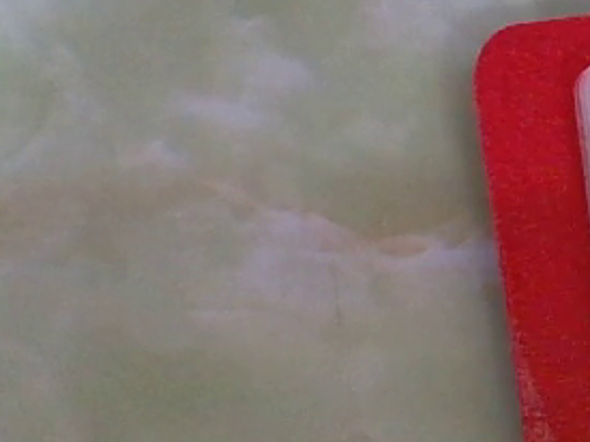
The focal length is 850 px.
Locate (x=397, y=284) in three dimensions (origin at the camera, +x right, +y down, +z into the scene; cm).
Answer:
(1.2, 0.8, 10.1)

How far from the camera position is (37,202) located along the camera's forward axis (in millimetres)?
102

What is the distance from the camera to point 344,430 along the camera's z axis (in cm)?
10.0

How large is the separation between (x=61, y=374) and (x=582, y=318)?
0.205 feet

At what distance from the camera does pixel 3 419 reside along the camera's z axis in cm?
10.2

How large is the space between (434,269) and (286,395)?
2.3 cm

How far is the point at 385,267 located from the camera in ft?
0.330

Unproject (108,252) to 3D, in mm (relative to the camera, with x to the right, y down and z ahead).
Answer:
(-22, 4, 102)

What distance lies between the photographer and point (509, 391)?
0.328 feet

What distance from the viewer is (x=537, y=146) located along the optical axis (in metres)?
0.100

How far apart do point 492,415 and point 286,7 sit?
0.180 feet

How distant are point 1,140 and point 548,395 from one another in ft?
0.237

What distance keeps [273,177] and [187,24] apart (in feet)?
0.069

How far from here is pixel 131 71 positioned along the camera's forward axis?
0.102 meters

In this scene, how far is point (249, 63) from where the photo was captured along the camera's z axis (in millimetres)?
102

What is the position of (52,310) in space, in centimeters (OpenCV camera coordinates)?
(-2.9, 1.1, 10.2)

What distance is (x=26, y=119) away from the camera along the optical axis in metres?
0.102
